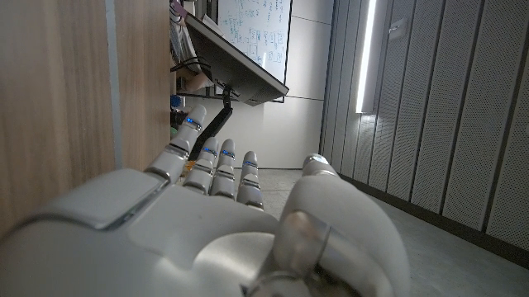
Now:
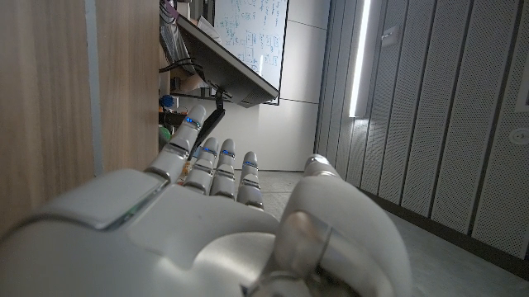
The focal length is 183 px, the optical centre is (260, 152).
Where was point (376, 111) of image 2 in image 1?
[383, 106]
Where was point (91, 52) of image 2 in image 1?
[111, 52]
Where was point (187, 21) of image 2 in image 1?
[195, 20]
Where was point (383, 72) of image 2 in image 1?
[390, 66]
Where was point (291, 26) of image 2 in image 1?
[295, 22]
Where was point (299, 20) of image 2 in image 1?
[303, 15]
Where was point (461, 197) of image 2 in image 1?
[475, 193]
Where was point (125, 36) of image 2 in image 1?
[140, 36]
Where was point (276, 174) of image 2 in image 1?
[282, 172]
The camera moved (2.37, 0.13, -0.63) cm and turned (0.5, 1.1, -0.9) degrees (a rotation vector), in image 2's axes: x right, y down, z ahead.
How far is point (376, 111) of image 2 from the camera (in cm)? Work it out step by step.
Same point in image 1: (383, 106)
Lens distortion: small
With the camera's turn undone = (383, 106) rotated by (-0.5, -1.1, 0.9) degrees = (378, 110)
Disparity in x = 378 - 376 = 2 px, too small to triangulate
Depth by eye ~ 162.4 cm
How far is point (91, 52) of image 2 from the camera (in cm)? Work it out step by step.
Same point in image 1: (111, 52)
Lens distortion: small, but non-square pixels can throw off triangulation
Depth by eye ~ 20.4 cm
